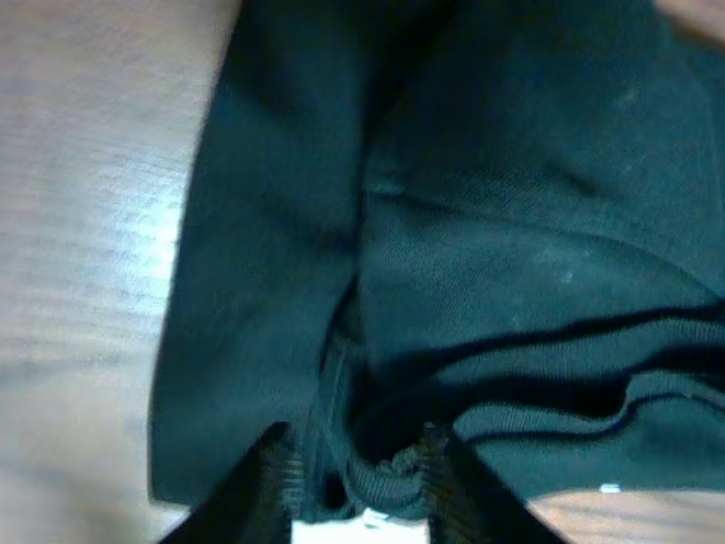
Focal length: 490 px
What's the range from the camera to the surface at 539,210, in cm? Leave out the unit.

12.2

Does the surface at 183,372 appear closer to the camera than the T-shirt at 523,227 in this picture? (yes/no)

No.

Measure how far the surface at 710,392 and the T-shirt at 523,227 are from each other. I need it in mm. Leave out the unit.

89

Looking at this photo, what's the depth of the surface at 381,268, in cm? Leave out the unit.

13.7

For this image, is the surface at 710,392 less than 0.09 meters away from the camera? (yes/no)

No.

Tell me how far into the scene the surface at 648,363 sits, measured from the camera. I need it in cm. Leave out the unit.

15.9

